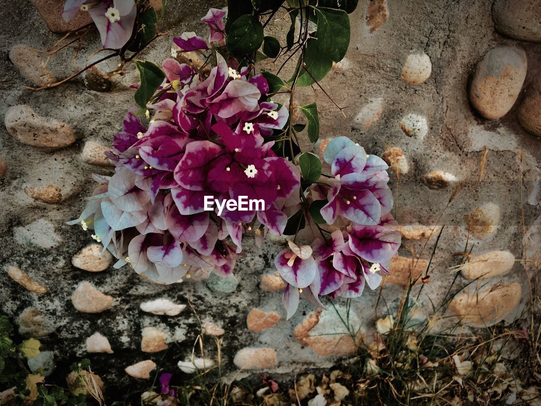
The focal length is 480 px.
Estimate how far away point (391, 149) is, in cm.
80.4
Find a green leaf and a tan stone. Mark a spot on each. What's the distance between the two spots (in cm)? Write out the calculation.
Green leaf: pixel (332, 32), depth ~ 55.8 cm
Tan stone: pixel (498, 81), depth ~ 74.4 cm
Offset in the image plane ~ 28.3 cm
Depth offset = 74.4 - 55.8 = 18.6 cm
Straight-line distance = sqrt(offset in the image plane**2 + depth offset**2) = sqrt(28.3**2 + 18.6**2) = 33.9 cm
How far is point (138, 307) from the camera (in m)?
0.91
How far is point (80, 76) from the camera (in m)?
0.72
